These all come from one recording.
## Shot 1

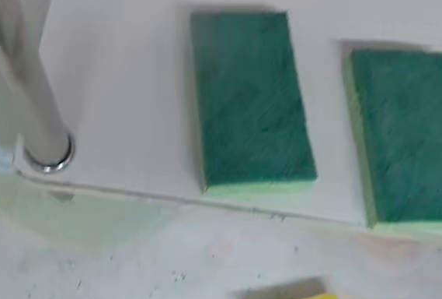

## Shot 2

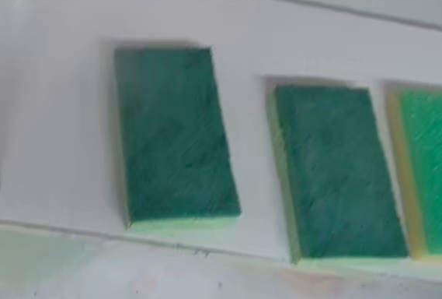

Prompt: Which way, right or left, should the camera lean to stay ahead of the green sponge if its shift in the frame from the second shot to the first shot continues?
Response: right

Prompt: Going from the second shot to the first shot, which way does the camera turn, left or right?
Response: left

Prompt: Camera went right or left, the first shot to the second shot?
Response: right

